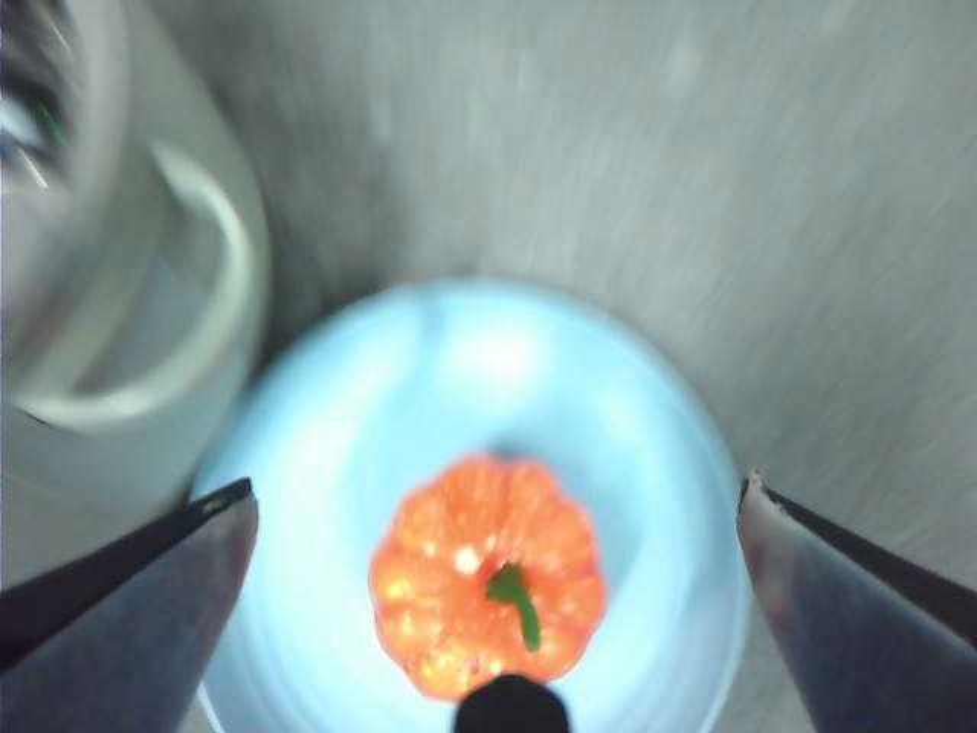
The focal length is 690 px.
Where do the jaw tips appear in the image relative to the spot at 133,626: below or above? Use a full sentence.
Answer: In the image, the jaw tips are above the spot at 133,626.
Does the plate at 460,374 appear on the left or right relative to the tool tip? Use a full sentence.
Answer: Horizontally, the plate at 460,374 is offset from the gripper to the left.
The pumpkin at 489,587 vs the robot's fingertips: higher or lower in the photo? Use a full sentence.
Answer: In the photo, the pumpkin at 489,587 appears lower than the robot's fingertips.
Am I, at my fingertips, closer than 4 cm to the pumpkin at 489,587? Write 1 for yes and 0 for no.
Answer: 0
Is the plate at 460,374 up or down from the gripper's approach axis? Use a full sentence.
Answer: In the tool frame, the vertical direction toward the plate at 460,374 is down.
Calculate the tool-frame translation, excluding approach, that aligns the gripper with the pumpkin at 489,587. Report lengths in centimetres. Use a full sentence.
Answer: The in-plane displacement from the gripper axis to the pumpkin at 489,587 amounts to 0.3 cm to the left and 6.5 cm down.
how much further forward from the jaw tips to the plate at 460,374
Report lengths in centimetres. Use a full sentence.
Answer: Along the gripper's pointing direction, the plate at 460,374 lies ahead of the fingertips by 15.0 cm.
